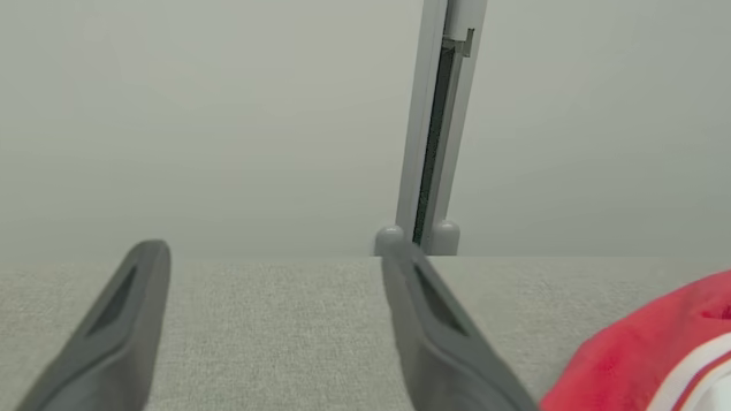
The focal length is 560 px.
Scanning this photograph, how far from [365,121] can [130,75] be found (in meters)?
0.297

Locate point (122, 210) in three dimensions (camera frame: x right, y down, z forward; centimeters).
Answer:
(-32.1, 0.5, 71.0)

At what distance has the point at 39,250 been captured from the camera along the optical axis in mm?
692

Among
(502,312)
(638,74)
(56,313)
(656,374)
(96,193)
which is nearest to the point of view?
(656,374)

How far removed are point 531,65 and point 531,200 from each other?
0.194m

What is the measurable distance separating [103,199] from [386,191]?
1.249 ft

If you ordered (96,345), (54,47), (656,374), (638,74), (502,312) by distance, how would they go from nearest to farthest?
(96,345) < (656,374) < (502,312) < (54,47) < (638,74)

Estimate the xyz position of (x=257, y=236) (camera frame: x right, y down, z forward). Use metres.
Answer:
(-0.149, 0.043, 0.764)

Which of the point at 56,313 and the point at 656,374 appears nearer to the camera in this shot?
the point at 656,374

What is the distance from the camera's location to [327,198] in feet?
2.514

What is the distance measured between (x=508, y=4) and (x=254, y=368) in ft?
1.951

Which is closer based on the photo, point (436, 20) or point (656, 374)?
point (656, 374)

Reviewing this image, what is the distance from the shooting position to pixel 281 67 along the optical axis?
2.267 ft

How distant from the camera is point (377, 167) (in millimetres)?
765

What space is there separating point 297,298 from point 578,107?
571 millimetres

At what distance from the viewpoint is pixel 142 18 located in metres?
0.636

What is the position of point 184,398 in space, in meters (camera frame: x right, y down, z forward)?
(-0.093, 0.101, 0.274)

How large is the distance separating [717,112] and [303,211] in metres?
0.599

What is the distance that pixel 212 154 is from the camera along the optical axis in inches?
27.98

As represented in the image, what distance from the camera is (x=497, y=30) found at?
741mm

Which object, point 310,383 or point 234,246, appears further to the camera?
point 234,246

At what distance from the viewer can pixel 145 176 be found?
0.702 meters

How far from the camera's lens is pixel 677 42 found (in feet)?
2.605
